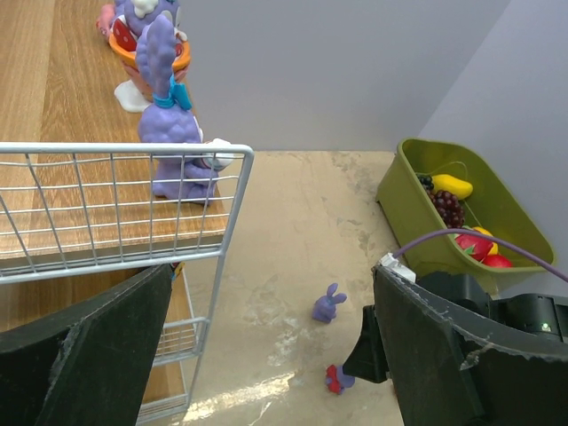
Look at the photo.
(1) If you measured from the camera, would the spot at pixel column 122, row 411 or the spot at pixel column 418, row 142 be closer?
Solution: spot at pixel column 122, row 411
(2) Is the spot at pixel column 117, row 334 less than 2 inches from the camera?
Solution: no
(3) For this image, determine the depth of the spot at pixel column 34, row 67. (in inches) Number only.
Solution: 9.3
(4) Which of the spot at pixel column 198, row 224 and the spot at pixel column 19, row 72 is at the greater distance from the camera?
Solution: spot at pixel column 19, row 72
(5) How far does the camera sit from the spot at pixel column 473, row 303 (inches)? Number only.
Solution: 13.8
